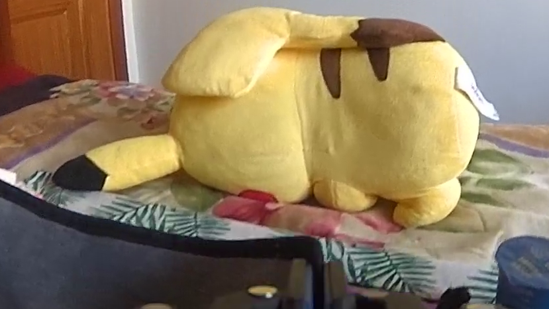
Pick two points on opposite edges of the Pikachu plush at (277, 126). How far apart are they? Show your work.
True size ~ 21.2 cm
Edges: (269, 196), (291, 10)
Size in pixels = sqrt((291 - 269)**2 + (196 - 10)**2) = 187 px
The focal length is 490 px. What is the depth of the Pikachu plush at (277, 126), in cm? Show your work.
Depth = focal length * true size / size in pixels = 490 * 21.2 / 187 = 55.6 cm
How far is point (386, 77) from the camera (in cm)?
50.5
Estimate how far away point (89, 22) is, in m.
1.618
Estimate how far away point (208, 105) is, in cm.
54.2
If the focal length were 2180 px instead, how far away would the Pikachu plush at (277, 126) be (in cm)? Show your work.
Depth = focal length * true size / size in pixels = 2180 * 21.2 / 187 = 247.1 cm
